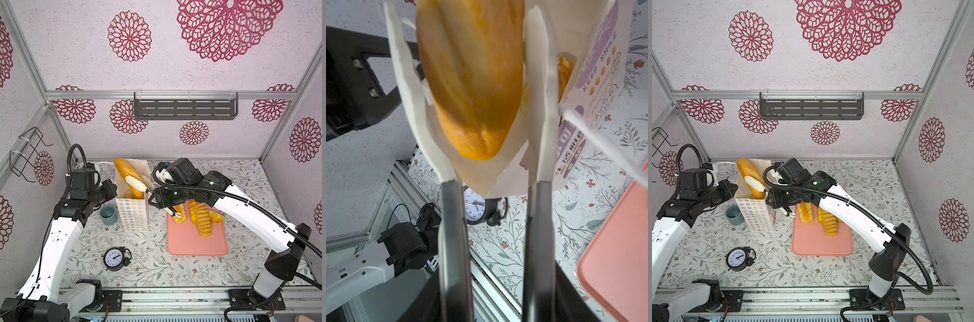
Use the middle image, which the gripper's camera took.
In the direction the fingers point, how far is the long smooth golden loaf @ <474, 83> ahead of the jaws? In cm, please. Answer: about 4.2 cm
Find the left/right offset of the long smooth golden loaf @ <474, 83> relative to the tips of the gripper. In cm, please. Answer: left by 1.2 cm
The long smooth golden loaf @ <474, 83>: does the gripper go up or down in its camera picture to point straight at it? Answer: up
